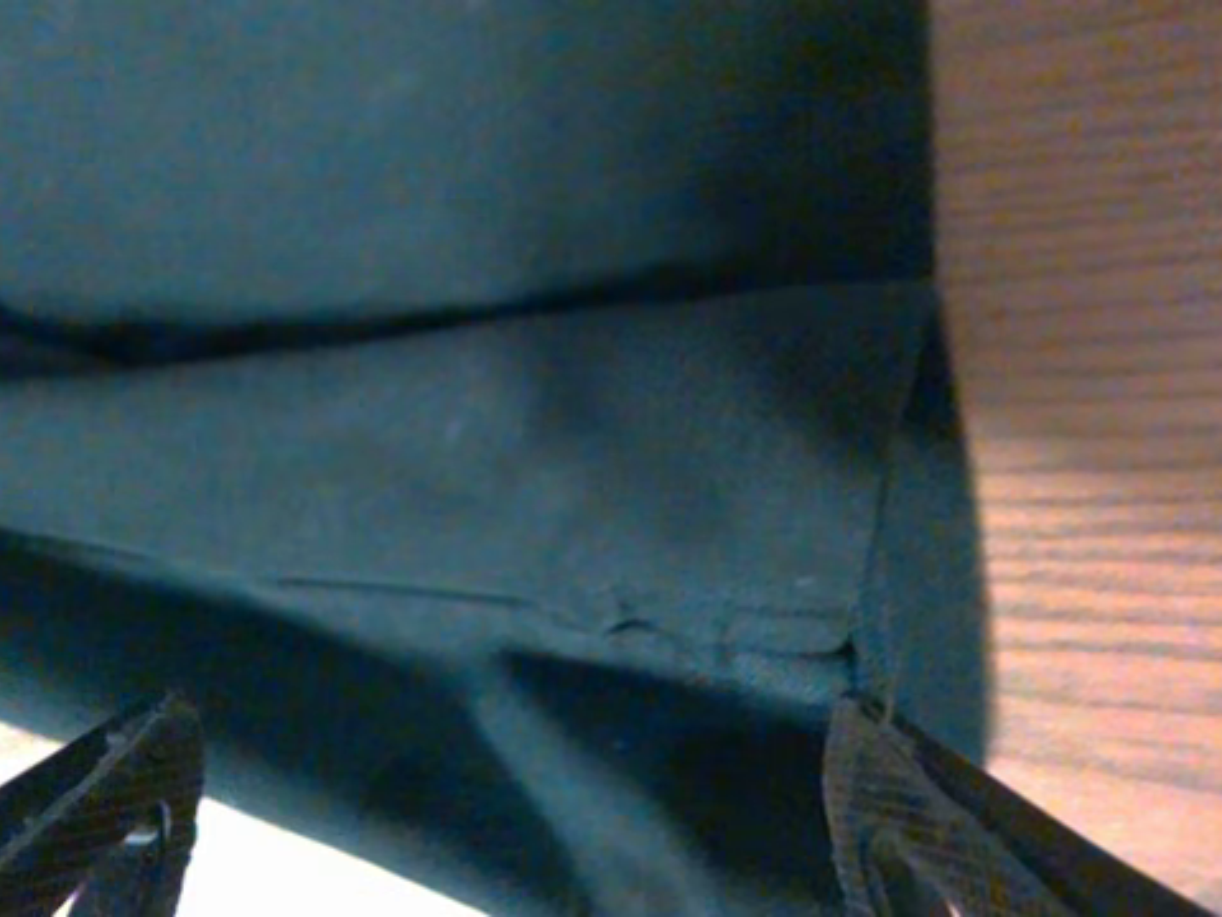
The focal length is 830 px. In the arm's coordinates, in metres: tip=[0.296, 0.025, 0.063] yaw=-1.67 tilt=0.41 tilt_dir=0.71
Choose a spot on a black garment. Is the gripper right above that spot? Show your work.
Black garment: at (299, 383)
Where the gripper would land: (622, 583)
Error right in the image ≈ -0.070 m
Error up in the image ≈ 0.037 m
Image right, in the arm's axes = (cos(yaw), sin(yaw)) = (cos(-1.67), sin(-1.67)) = (-0.099, -0.995)
Image up, in the arm's axes = (-sin(yaw), cos(yaw)) = (0.995, -0.099)
Move = error right * image right + error up * image up = -0.070 * (-0.099, -0.995) + 0.037 * (0.995, -0.099) = (0.044, 0.066) m
Target = tip + move = (0.296, 0.025) + (0.044, 0.066) = (0.340, 0.091) m
Distance to move = sqrt(0.044^2 + 0.066^2) = 0.079 m
Lined up (within 0.02 m)? 0.079 >= 0.02, so no
